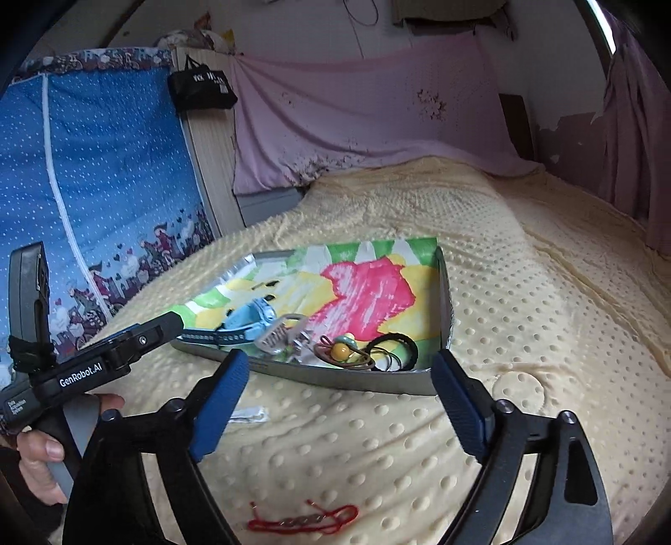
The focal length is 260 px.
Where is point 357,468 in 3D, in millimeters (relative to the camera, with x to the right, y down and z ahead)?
(14, 126, 142)

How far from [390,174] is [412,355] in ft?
3.43

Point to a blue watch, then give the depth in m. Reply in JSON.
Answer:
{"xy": [248, 325], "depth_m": 0.258}

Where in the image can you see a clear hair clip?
(275, 336)

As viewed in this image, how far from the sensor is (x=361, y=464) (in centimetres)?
14.4

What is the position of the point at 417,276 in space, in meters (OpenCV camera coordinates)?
(0.112, -0.010, 0.349)

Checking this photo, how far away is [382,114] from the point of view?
1298mm

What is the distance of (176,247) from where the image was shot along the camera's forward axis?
0.99 m

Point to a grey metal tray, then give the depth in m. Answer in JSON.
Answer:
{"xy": [344, 380], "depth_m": 0.200}

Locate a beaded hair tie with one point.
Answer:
[342,352]

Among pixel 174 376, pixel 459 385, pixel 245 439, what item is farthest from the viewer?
pixel 174 376

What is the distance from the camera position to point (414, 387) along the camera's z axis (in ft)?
0.60

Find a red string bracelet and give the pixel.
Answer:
(302, 520)

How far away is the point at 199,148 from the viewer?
1162 millimetres

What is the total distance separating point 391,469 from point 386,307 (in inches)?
7.84

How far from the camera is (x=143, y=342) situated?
0.394 ft

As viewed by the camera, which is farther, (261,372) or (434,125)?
(434,125)

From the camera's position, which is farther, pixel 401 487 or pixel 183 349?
pixel 183 349

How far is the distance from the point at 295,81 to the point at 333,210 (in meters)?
1.24

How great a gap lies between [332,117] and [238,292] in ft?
4.57

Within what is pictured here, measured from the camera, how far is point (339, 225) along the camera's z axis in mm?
625

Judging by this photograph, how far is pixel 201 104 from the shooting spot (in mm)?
987
